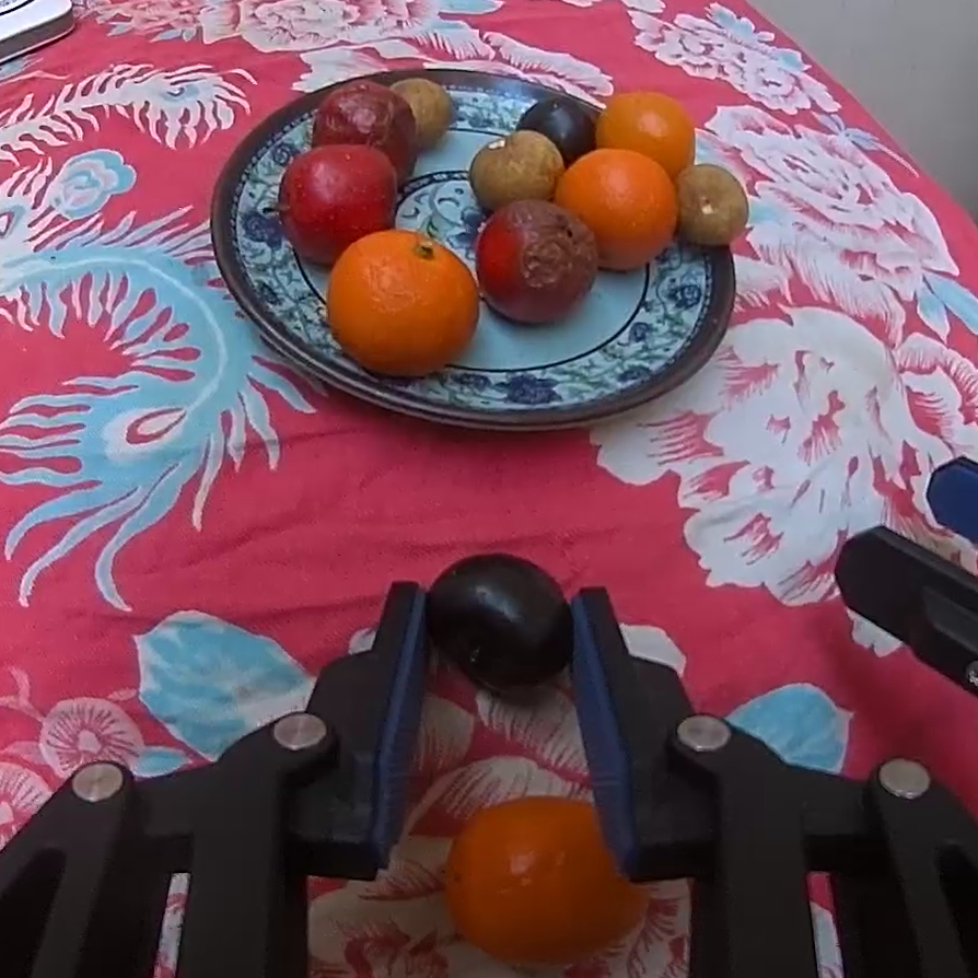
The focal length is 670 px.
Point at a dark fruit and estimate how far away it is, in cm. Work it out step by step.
Pixel: (498, 615)
Endpoints: (454, 565), (549, 678)
Size in the image = sqrt((549 - 454)**2 + (678 - 565)**2) = 148 px
True size ~ 2.7 cm
Distance from the camera = focal length * true size / size in the image = 670 * 2.7 / 148 = 12.2 cm
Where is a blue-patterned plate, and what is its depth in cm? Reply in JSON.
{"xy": [643, 334], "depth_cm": 17.5}
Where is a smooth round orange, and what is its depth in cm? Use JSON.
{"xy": [534, 882], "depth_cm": 8.5}
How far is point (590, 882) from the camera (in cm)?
8.5
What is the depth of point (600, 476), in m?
0.16
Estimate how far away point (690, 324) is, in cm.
17.5
